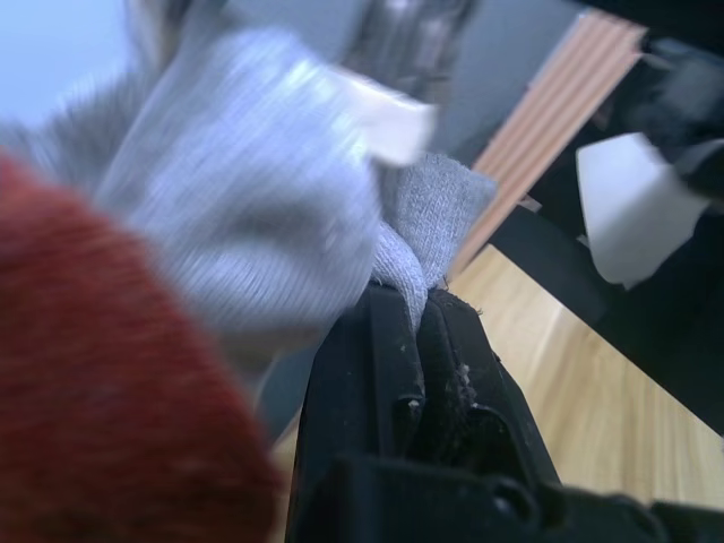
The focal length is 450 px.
Query: Where along the depth axis is the spot at pixel [337, 299], counting from the camera? A rough figure will do.
Result: about 7 cm
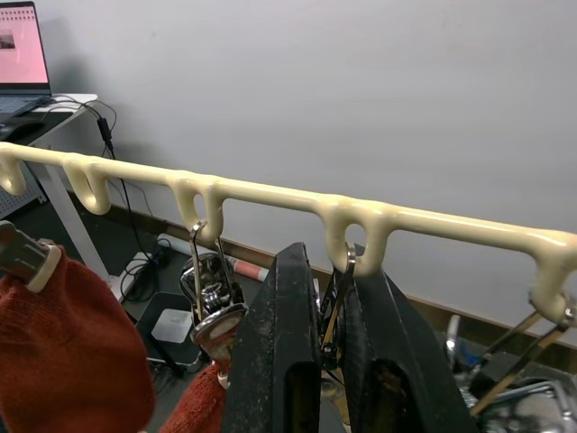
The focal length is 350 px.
Query: Where along the depth axis is the clip at [338, 297], counting from the camera? A rough figure will do.
Result: about 8 cm
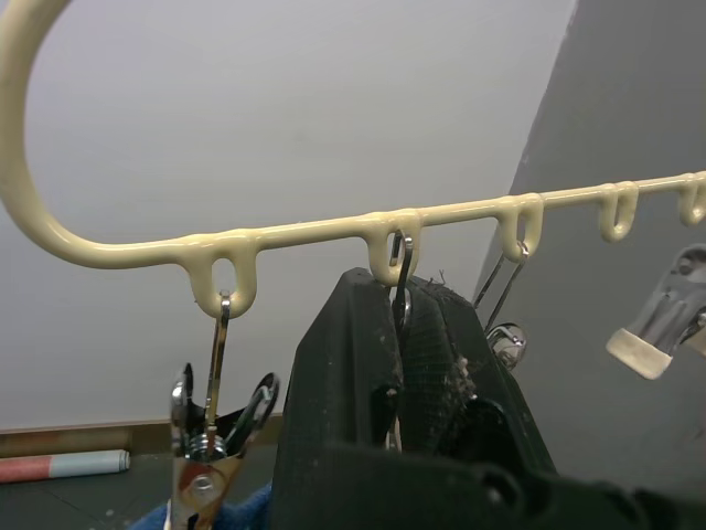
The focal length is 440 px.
Query: Where along the depth axis is the spot at pixel [387, 262], counting from the camera? A rough figure will do.
Result: about 10 cm
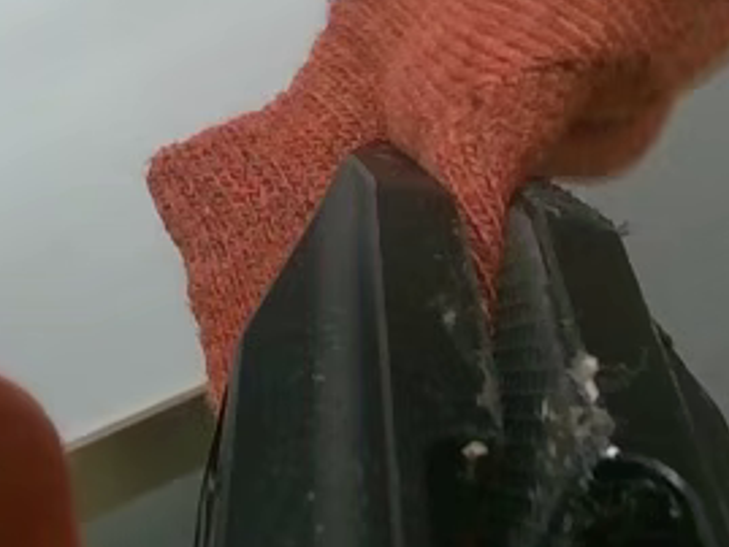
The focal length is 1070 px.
Query: Where along the depth axis is the spot at pixel [369, 163], counting from the camera? A rough figure will do.
Result: about 9 cm
